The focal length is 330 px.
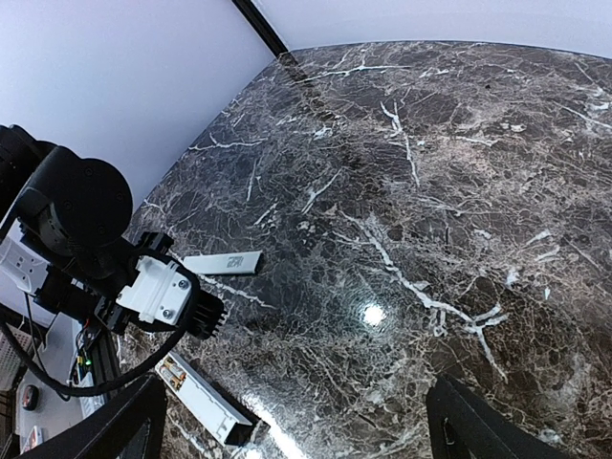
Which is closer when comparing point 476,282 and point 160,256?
point 476,282

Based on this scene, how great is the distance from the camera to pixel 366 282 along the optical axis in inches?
11.10

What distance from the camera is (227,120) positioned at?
2.262ft

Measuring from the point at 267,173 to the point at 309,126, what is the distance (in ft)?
0.317

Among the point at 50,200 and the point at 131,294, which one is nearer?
the point at 50,200

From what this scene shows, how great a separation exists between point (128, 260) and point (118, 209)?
0.266 feet

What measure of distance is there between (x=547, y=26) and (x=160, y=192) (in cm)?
76.9

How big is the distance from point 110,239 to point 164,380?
214mm

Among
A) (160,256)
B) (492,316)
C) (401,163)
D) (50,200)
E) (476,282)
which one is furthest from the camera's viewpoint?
(401,163)

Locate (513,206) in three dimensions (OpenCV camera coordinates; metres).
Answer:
(0.184, -0.021, 0.238)

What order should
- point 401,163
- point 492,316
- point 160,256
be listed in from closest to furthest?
1. point 492,316
2. point 160,256
3. point 401,163

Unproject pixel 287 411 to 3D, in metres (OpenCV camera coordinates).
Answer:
(-0.008, 0.154, 0.251)

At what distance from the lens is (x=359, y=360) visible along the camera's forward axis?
245 mm

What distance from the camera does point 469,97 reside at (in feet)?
1.083

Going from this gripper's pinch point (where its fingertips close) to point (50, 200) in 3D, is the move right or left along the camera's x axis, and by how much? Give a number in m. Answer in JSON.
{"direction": "left", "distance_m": 0.142}

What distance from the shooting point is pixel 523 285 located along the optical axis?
0.201 meters

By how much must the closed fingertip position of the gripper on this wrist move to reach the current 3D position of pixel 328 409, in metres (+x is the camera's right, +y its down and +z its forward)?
(0.025, 0.090, 0.140)

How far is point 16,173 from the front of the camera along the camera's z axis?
0.603 ft

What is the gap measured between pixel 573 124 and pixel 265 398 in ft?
1.306

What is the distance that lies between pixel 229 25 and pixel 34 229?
753 mm

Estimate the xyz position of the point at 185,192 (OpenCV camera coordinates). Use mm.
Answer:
(-213, -72, 597)

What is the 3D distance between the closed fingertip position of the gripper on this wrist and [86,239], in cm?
15.2

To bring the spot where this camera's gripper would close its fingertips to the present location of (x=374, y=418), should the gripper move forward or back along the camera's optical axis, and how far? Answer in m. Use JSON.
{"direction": "forward", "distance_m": 0.118}

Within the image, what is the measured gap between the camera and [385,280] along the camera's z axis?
273 millimetres

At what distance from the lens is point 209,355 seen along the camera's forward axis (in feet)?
1.099

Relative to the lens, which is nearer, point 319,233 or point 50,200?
point 50,200

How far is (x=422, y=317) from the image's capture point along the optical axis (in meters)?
0.236
